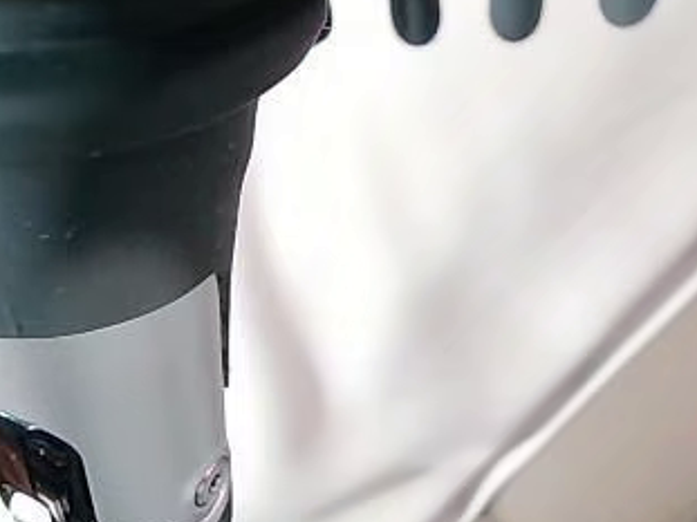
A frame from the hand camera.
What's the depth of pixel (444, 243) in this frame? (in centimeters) About 31.4 centimeters.
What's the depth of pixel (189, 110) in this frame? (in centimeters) About 5.6 centimeters.
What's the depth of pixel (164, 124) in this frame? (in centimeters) About 5.6 centimeters.
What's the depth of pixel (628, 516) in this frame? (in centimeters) About 38.7 centimeters.
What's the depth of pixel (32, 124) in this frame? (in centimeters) About 5.2 centimeters.
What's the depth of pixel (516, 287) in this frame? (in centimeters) About 34.2 centimeters.
